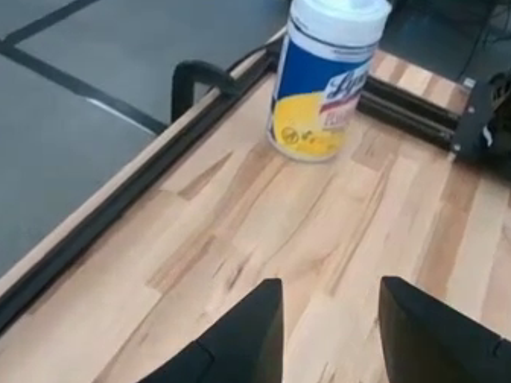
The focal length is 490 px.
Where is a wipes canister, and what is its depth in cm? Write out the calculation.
Pixel: (339, 6)
Endpoints: (282, 53), (364, 81)
Apparent size = √((364 − 282)² + (81 − 53)²) = 87 px
True size ≈ 10.2 cm
Distance = focal length × true size ÷ apparent size = 490 × 10.2 ÷ 87 = 57.4 cm
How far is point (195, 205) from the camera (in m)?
0.58
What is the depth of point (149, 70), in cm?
211.0
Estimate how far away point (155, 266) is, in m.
0.52
